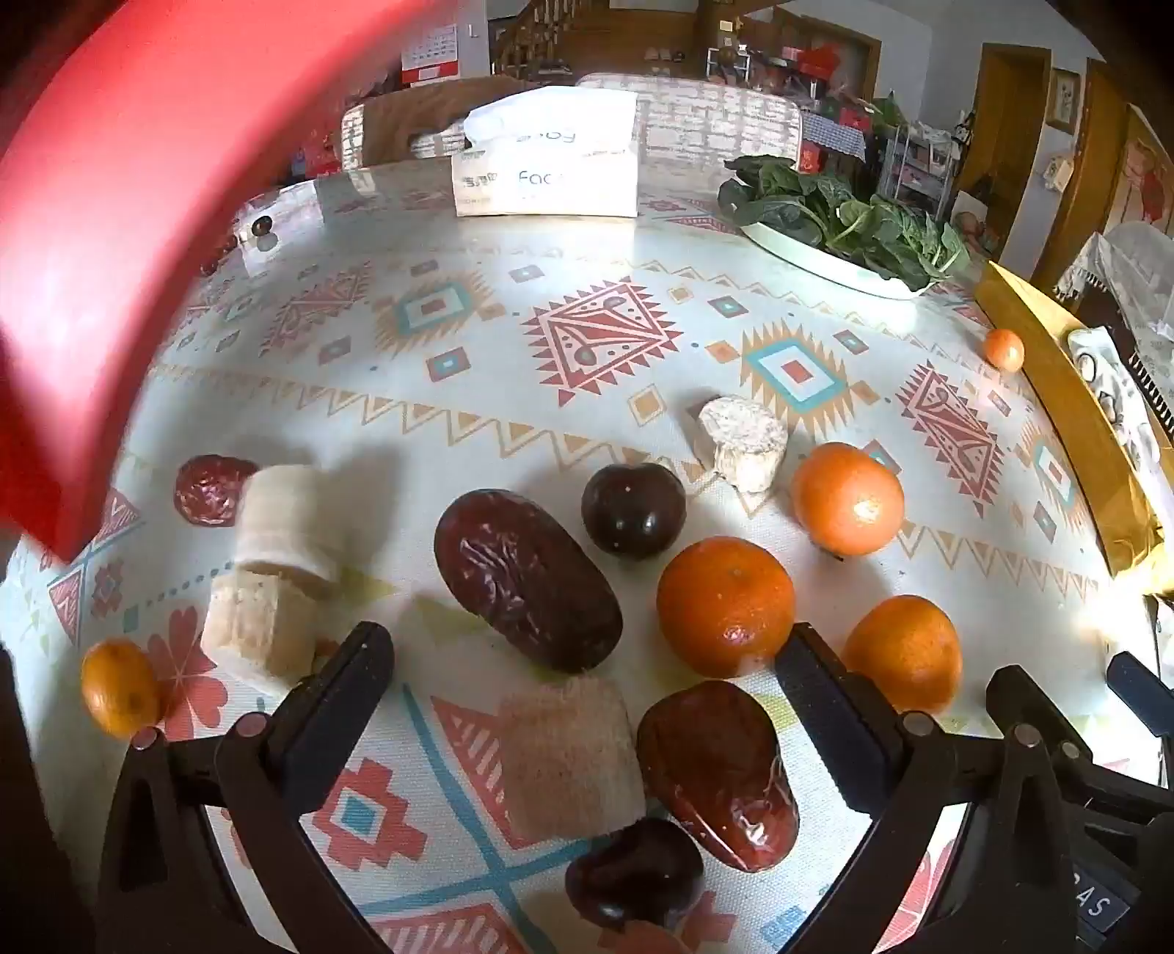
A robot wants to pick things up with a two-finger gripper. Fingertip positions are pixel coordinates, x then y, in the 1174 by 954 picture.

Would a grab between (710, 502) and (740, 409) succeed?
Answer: Yes

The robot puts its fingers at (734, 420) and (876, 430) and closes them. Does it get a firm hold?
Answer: No

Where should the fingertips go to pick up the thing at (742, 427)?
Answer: [[638, 440], [811, 443]]

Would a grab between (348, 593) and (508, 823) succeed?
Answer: No

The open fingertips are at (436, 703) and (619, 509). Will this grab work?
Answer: No

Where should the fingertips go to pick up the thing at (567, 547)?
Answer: [[459, 668], [599, 541]]

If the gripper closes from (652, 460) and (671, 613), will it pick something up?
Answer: Yes

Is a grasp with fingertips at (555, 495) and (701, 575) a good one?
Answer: Yes

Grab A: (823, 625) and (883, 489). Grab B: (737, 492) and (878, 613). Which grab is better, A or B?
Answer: A

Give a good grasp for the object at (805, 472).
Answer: [[760, 470], [894, 586]]

